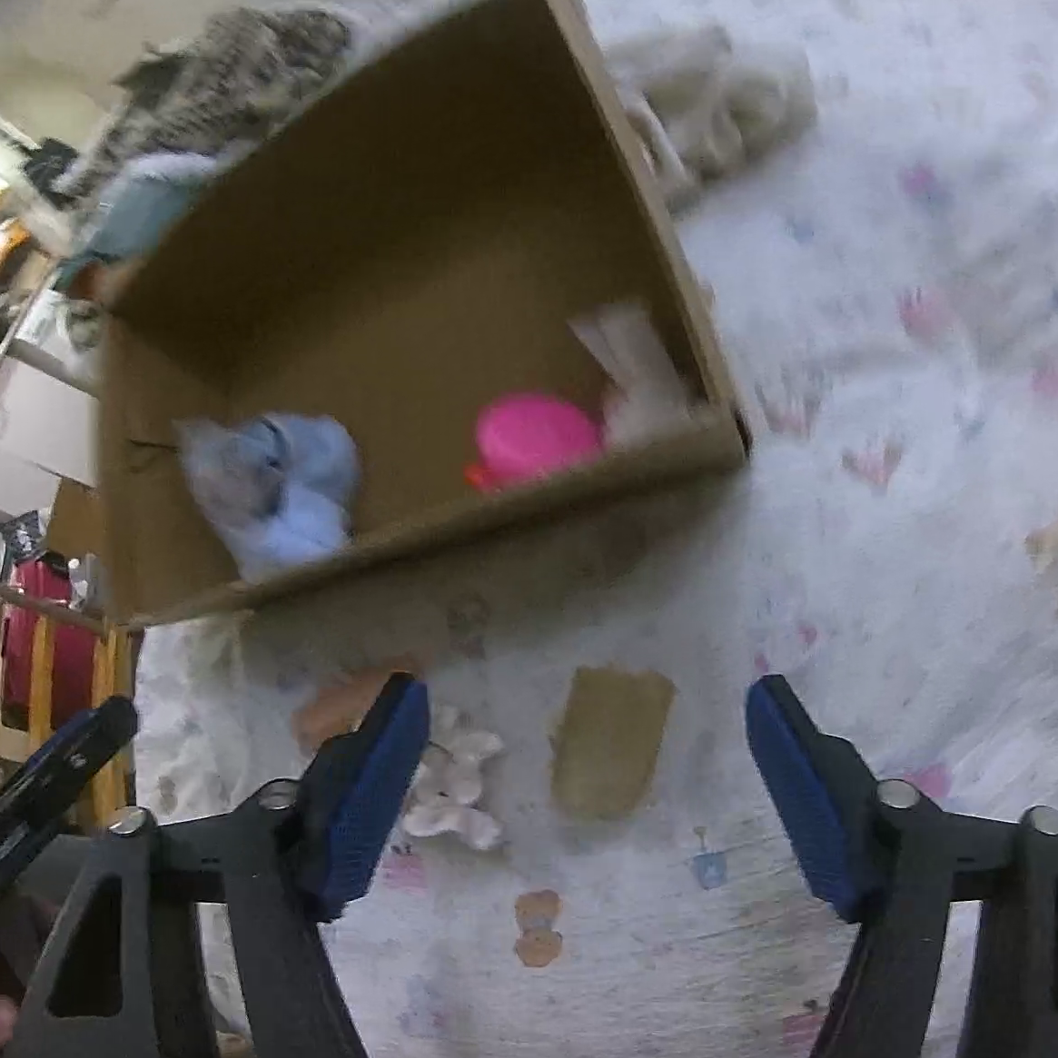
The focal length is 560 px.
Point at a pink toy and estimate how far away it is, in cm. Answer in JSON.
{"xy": [535, 438], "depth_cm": 19.0}
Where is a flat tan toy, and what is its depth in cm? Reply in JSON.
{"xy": [608, 750], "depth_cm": 16.3}
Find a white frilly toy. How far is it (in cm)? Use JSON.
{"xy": [453, 787], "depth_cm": 17.5}
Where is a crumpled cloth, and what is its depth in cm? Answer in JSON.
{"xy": [731, 111], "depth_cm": 19.8}
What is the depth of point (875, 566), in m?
0.14
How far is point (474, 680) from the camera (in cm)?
20.5
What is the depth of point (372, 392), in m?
0.25
